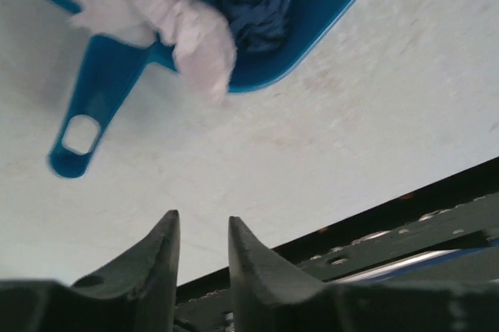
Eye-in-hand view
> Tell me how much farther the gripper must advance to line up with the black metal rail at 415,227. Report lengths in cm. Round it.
Roughly 4 cm.
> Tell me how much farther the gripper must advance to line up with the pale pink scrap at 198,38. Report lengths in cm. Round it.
Roughly 3 cm.
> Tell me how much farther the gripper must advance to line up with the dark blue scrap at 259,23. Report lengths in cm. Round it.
Roughly 4 cm.
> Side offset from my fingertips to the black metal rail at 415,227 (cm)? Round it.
Right: 15 cm.
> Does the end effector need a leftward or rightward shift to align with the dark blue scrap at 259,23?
Right.
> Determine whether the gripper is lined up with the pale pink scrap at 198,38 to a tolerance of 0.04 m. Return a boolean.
False
